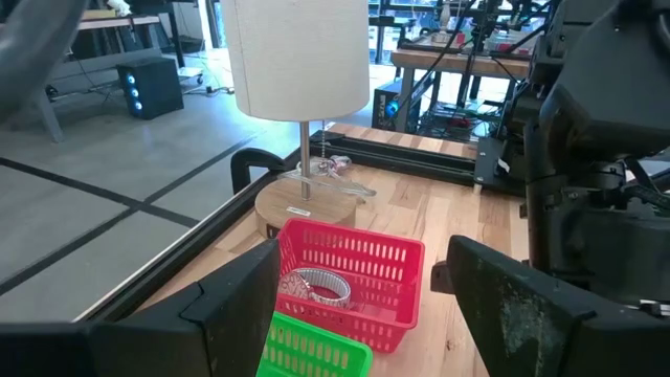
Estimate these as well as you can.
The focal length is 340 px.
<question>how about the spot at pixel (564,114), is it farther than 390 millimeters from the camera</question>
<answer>no</answer>
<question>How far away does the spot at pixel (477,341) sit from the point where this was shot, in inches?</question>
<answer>~3.5 inches</answer>
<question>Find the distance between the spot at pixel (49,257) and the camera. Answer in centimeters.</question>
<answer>~159.0 centimeters</answer>
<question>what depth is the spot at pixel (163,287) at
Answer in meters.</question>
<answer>~0.368 meters</answer>
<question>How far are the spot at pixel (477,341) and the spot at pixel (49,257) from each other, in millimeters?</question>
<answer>~2070 millimeters</answer>
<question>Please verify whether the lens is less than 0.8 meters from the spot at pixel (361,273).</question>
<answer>yes</answer>
